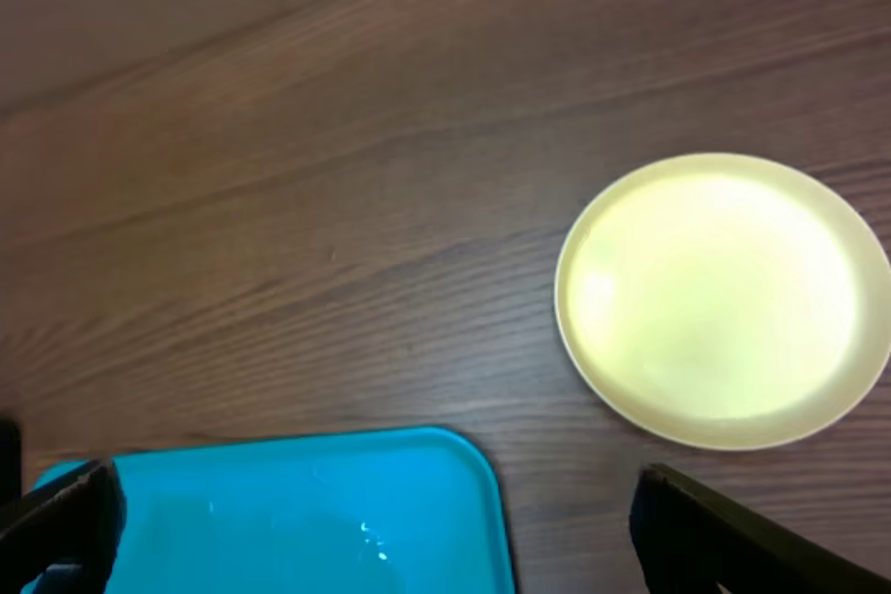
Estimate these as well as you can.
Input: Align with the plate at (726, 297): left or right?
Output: right
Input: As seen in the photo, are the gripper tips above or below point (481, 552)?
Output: above
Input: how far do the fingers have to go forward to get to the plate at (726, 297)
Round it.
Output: 25 cm
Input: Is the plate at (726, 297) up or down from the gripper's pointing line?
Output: down
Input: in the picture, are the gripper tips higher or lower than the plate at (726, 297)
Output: lower
